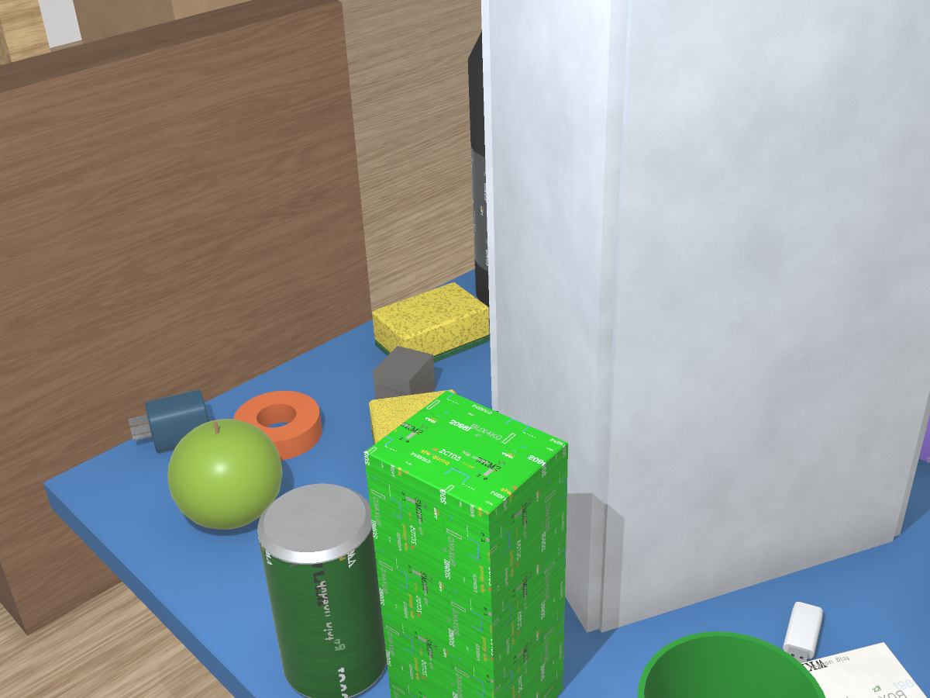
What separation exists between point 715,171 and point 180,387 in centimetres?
154.8

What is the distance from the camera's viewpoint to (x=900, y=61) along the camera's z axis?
0.543 metres

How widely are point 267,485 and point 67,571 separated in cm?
132.5

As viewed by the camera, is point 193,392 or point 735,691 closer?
point 735,691

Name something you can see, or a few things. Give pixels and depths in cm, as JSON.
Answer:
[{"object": "box", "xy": [470, 553], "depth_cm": 53.3}, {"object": "plug", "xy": [170, 419], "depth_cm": 85.0}]

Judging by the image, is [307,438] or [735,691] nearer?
[735,691]

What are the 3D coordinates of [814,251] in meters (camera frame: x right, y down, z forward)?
(0.191, -0.053, 0.589)

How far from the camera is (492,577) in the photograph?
0.533m

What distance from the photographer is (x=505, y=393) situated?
29.50 inches

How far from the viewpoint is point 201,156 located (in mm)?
1789

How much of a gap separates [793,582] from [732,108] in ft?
1.152

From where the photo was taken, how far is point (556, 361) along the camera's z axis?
25.20 inches

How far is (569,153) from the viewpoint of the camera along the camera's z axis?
555mm

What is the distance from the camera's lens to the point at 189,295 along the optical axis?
187.8cm

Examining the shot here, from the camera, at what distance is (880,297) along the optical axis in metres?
0.625

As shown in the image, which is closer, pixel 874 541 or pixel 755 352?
pixel 755 352

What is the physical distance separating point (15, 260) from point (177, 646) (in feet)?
2.368

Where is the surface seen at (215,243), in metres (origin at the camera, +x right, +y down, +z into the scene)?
(-0.433, -0.183, 1.876)
